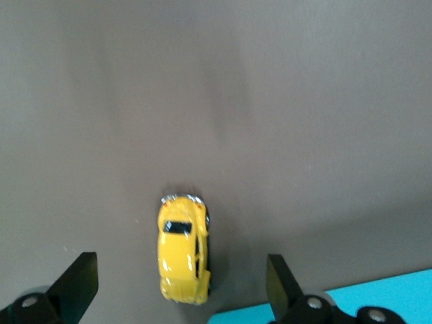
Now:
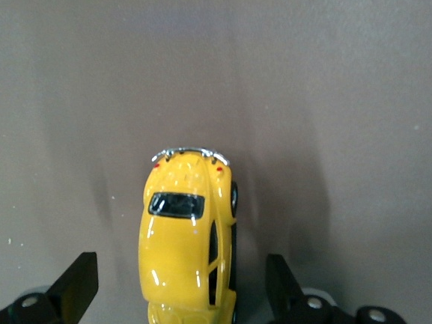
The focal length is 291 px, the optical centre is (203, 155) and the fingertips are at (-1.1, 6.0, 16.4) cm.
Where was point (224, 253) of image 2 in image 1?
[203, 251]
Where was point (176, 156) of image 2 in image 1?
[175, 199]
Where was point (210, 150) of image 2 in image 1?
[193, 195]
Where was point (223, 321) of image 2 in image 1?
[203, 287]
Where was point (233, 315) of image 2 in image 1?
[208, 284]
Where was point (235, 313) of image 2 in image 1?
[210, 283]
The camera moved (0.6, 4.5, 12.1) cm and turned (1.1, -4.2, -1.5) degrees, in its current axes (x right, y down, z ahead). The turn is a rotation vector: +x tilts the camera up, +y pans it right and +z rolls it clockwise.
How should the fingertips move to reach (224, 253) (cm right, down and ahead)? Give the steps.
In image 1: (203, 251)
Lens distortion: small
Corrected for the turn = (203, 251) rotated by (-1.1, 4.2, 1.5) degrees = (222, 258)
Shift in y = 258 - 253 = 5 px, too small to triangulate
Depth ≈ 13.8 cm
Right of the camera = (x - centre x) × depth / focal length = (224 - 203) × 13.8 / 291 = 1.0 cm
Down from the camera = (y - centre y) × depth / focal length = (253 - 155) × 13.8 / 291 = 4.6 cm
From the fingertips = (right, down, depth) - fingertips = (1.0, 4.6, 13.8) - (-1.1, 6.0, 16.4) = (2.1, -1.4, -2.6) cm
Between the fingers? maybe
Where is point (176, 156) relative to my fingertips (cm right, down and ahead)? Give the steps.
In image 1: (175, 199)
Lens distortion: small
Corrected for the turn = (175, 199) rotated by (-1.1, 4.2, 1.5) degrees = (195, 204)
Shift in y = 204 - 156 = 48 px
Pixels from centre = 204 - 155 = 49 px
Depth = (focal length × move down - pixels from centre × move ahead) / shift = (291 × 4.5 - 49 × 12.1) / 48 = (1309.5 - 592.9) / 48 = 716.6 / 48 = 14.9 cm
Right of the camera = (x - centre x) × depth / focal length = (176 - 203) × 14.9 / 291 = -1.4 cm
Down from the camera = (y - centre y) × depth / focal length = (156 - 155) × 14.9 / 291 = 0.1 cm
From the fingertips = (right, down, depth) - fingertips = (-1.4, 0.1, 14.9) - (-1.1, 6.0, 16.4) = (-0.3, -5.9, -1.5) cm
Between the fingers? no
